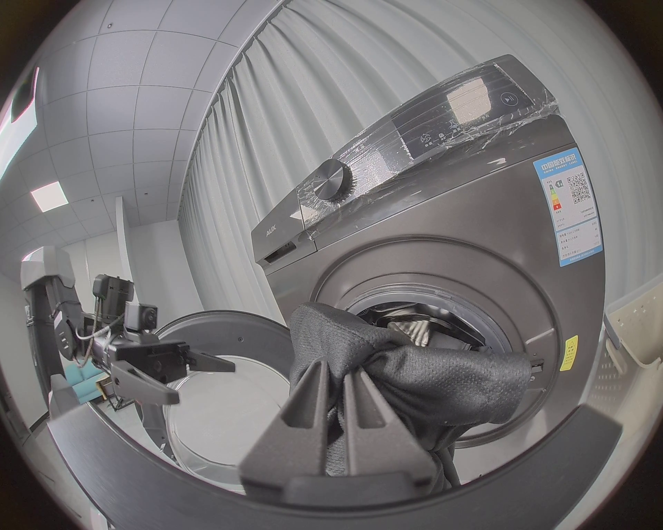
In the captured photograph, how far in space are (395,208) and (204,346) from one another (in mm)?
394

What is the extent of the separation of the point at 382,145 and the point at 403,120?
0.132ft

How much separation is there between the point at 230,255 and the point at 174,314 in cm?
257.1

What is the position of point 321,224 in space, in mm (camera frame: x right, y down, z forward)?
(-17, -63, 276)

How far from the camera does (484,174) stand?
5.29 inches

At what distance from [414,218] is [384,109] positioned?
71.6 cm

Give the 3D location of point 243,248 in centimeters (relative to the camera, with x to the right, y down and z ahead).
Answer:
(-77.1, -13.7, 146.2)

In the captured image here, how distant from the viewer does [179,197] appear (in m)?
2.785

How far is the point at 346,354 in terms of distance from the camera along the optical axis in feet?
0.247

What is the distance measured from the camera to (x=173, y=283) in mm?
2919

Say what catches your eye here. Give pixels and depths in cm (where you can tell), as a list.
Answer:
- cloth (414, 380)
- round door (230, 355): 29.3 cm

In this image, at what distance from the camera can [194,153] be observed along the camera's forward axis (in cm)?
203.0

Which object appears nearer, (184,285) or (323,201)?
(323,201)

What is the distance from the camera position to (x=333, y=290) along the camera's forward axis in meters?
0.322

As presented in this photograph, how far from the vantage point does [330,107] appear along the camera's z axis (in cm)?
70.7

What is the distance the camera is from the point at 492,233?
0.482 ft

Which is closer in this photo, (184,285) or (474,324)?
(474,324)

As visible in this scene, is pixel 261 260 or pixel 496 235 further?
pixel 261 260
